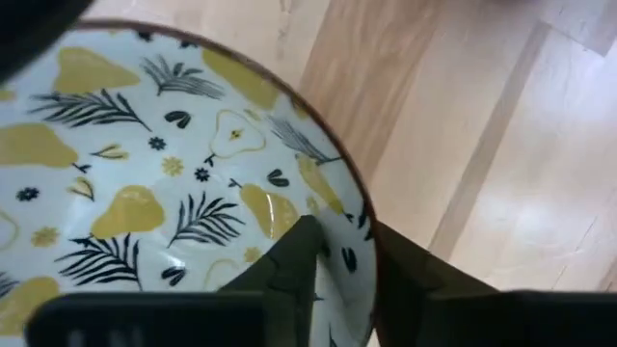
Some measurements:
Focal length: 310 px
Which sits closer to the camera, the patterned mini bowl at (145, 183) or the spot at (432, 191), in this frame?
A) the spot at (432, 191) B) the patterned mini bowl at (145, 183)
B
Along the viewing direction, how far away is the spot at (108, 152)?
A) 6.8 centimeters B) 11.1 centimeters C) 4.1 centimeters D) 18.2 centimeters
B
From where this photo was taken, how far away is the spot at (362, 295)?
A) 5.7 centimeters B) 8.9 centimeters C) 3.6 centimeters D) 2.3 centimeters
B
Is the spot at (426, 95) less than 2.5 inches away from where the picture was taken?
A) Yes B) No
B
